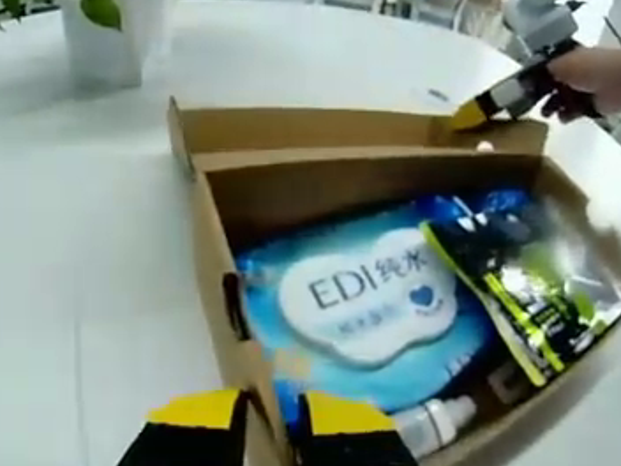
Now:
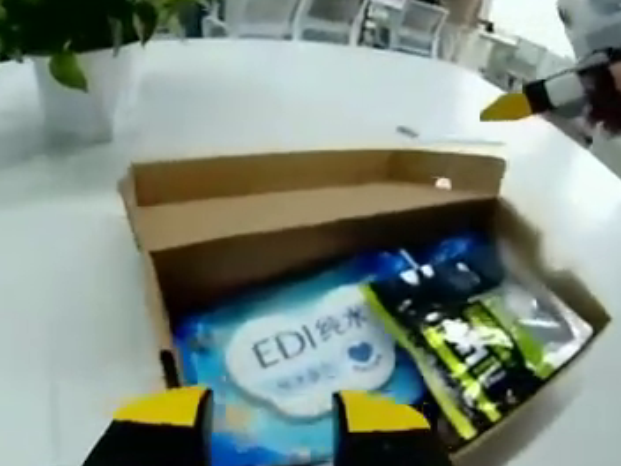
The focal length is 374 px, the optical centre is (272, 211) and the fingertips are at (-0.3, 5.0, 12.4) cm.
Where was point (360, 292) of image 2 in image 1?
[420, 233]
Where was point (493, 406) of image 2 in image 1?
[556, 356]
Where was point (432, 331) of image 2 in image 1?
[492, 277]
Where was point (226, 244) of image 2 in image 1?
[285, 172]
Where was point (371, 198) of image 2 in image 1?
[421, 145]
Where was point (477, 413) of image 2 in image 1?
[543, 361]
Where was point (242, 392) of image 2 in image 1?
[298, 336]
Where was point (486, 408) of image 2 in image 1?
[550, 357]
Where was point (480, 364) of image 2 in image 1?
[541, 314]
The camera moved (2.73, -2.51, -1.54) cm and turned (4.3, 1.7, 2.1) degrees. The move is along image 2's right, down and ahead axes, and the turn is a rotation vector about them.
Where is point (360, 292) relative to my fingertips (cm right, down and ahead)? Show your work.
In image 1: (420, 233)
Lens distortion: too large to triangulate
Depth ~ 24.1 cm
Right of the camera ~ 5.9 cm
Down from the camera ~ 5.4 cm
From the fingertips = (right, down, depth) - fingertips = (5.9, 5.4, 24.1) - (-0.3, 5.0, 12.4) = (6.2, 0.4, 11.7) cm
Between the fingers? no
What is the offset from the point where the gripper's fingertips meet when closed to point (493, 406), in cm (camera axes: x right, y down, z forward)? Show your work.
In image 1: (556, 356)
Lens distortion: too large to triangulate
Depth ~ 15.7 cm
Right of the camera ~ 12.0 cm
Down from the camera ~ 10.7 cm
From the fingertips = (right, down, depth) - fingertips = (12.0, 10.7, 15.7) - (-0.3, 5.0, 12.4) = (12.3, 5.7, 3.3) cm
Between the fingers? no
